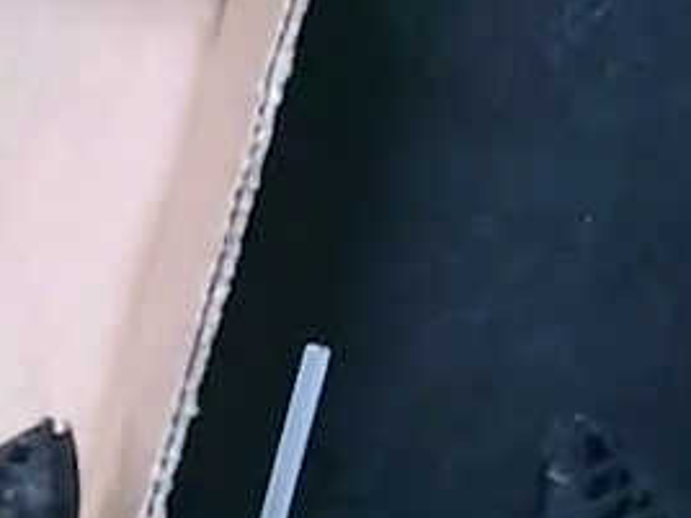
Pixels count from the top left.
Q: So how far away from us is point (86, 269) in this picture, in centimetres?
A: 15.6 centimetres.
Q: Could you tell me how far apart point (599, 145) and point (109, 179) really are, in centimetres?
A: 7.0 centimetres.
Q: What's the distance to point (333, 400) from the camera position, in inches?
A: 6.4 inches.
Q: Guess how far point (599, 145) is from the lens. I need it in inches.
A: 6.9 inches.
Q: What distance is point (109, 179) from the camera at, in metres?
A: 0.157 metres.
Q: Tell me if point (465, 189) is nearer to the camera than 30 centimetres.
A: Yep.
